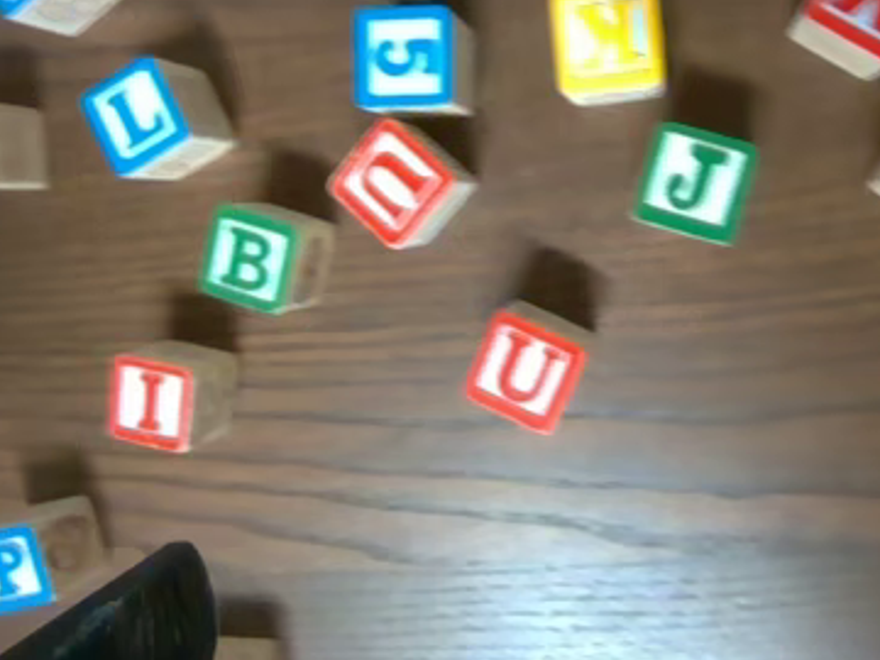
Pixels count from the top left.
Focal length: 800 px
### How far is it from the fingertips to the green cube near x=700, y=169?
0.161 meters

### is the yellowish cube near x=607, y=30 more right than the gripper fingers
yep

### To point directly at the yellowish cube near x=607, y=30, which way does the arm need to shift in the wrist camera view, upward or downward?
up

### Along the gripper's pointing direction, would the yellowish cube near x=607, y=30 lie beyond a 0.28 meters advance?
nope

